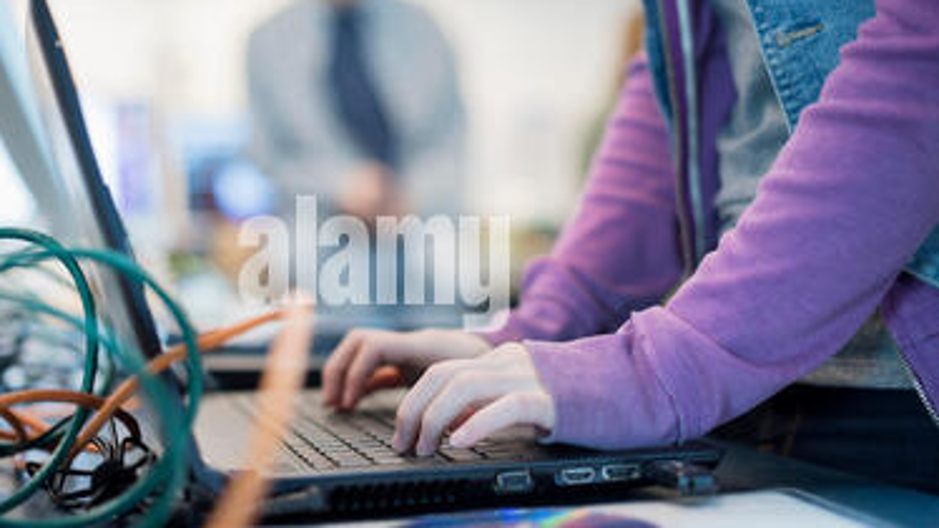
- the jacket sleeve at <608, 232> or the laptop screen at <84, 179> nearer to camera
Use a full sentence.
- The jacket sleeve at <608, 232> and the laptop screen at <84, 179> differ in depth, and the closer of them is the laptop screen.
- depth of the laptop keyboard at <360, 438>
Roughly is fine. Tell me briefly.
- The laptop keyboard at <360, 438> sits 82 centimetres from the camera.
